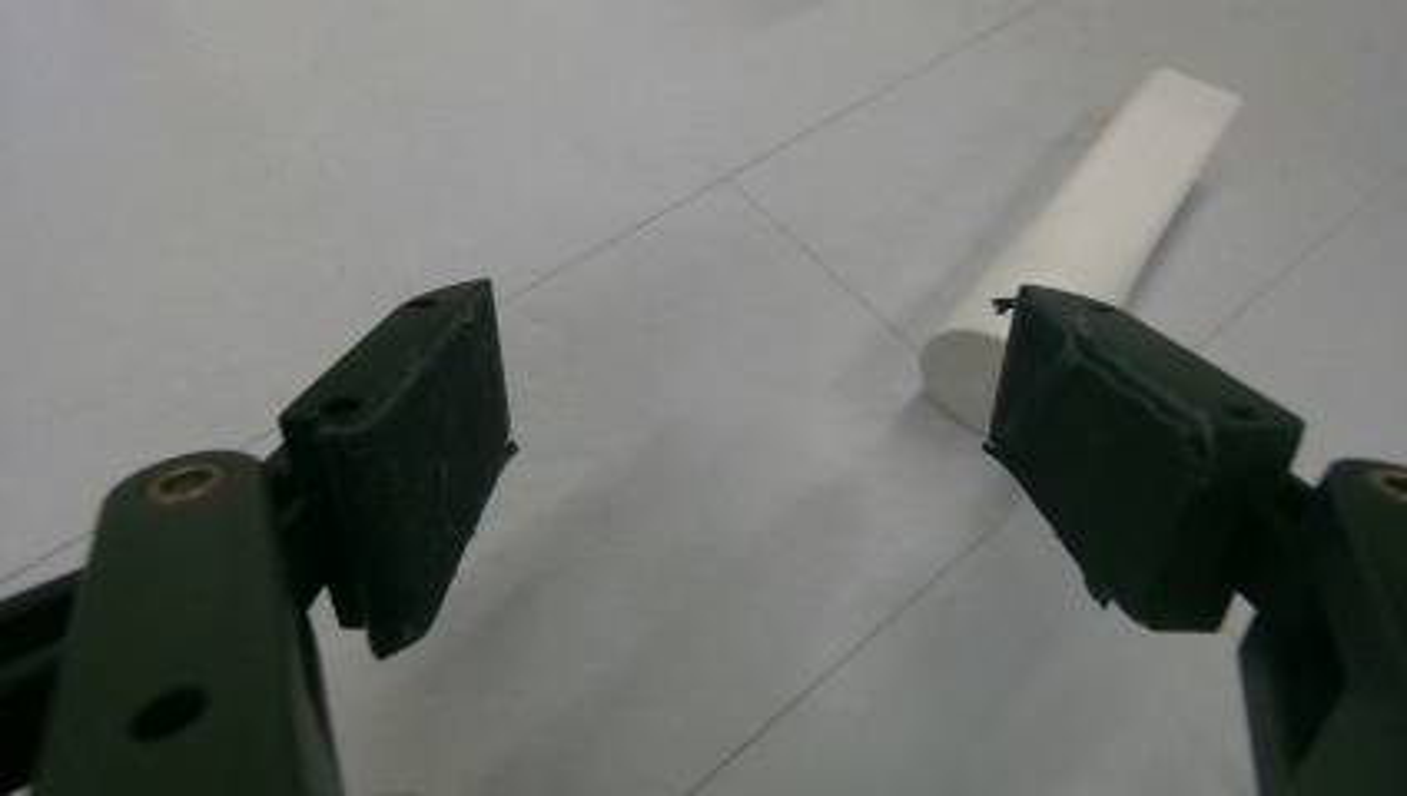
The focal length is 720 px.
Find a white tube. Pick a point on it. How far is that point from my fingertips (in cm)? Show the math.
Where the fingertips would meet: at (735, 367), depth ≈ 10.8 cm
White tube: at (1083, 250), depth ≈ 12.4 cm
Forward = object depth − fingertip depth = 12.4 − 10.8 = 1.6 cm
Right of the fingertips ≈ 6.1 cm
Down from the fingertips ≈ -2.1 cm
Total distance = √(forward² + right² + down²) = √(1.6² + 6.1² + (-2.1)²) = 6.6 cm
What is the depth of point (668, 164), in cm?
16.7
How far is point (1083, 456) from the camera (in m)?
0.085
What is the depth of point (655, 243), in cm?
15.5
